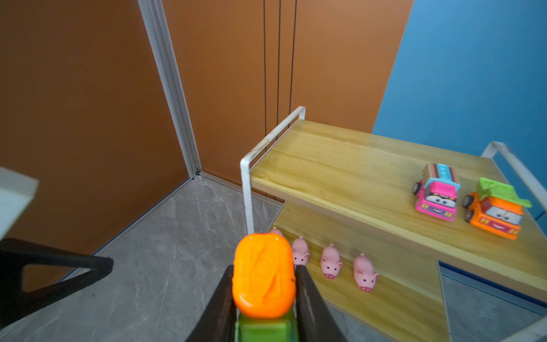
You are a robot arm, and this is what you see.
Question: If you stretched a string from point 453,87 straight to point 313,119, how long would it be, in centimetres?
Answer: Around 26.0 centimetres.

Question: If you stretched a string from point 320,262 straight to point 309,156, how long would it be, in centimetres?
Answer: Around 18.3 centimetres.

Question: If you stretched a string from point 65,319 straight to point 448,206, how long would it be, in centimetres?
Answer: Around 70.5 centimetres.

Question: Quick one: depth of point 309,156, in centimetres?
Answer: Estimated at 28.2 centimetres.

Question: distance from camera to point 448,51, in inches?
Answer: About 12.6 inches.

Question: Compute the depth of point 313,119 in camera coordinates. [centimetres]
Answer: It's roughly 49.0 centimetres from the lens.

